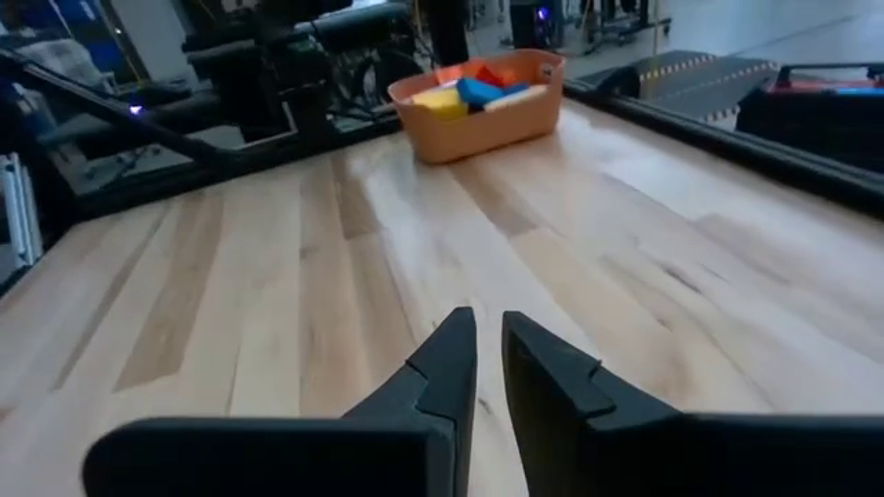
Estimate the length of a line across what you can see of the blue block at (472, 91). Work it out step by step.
Actual size ~ 4.6 cm
Endpoints: (456, 86), (494, 99)
Apparent size = sqrt((494 - 456)**2 + (99 - 86)**2) = 40 px
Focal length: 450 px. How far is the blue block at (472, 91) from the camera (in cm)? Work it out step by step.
Depth = focal length * actual size / apparent size = 450 * 4.6 / 40 = 51.8 cm
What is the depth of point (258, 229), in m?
0.488
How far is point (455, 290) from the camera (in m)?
0.330
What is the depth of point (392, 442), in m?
0.034
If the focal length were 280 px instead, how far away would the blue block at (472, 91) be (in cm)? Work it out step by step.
Depth = focal length * actual size / apparent size = 280 * 4.6 / 40 = 32.2 cm
